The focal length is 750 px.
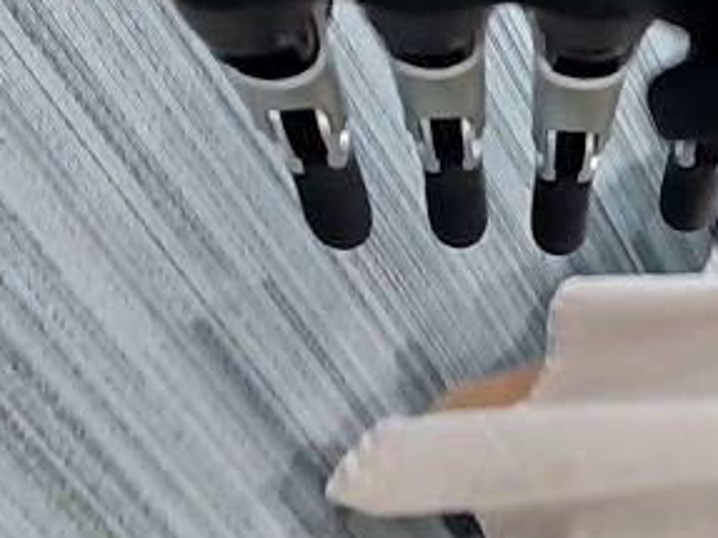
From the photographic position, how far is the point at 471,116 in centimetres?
15.8

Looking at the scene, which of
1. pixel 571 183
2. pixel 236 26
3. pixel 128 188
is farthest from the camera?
pixel 128 188

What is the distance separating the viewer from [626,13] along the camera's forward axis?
0.08 meters

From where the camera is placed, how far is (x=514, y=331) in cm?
77.3

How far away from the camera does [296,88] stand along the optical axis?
0.13 metres

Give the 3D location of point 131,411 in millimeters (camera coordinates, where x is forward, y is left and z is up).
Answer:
(601, 163, -107)

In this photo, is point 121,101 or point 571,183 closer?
point 571,183

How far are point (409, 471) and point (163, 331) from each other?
21.7 centimetres

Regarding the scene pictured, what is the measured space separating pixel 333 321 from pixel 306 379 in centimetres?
5.7

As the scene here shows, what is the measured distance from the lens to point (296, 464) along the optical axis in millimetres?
645

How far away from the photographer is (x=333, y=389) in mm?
673

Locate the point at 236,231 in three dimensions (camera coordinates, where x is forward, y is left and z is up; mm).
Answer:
(669, 96, 29)

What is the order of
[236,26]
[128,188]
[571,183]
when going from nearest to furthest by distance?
[236,26] → [571,183] → [128,188]

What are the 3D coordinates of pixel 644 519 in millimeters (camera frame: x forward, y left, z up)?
(457, -184, -163)

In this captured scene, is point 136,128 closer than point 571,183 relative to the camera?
No

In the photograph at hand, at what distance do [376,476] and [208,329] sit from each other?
0.18 meters

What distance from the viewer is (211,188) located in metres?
0.67

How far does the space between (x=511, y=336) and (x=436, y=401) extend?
11.8 centimetres

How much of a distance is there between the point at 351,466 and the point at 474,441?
0.11 meters

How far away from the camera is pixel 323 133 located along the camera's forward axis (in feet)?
0.47

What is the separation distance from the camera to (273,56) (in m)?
0.12

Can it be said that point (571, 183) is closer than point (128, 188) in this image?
Yes

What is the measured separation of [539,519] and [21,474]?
352 mm
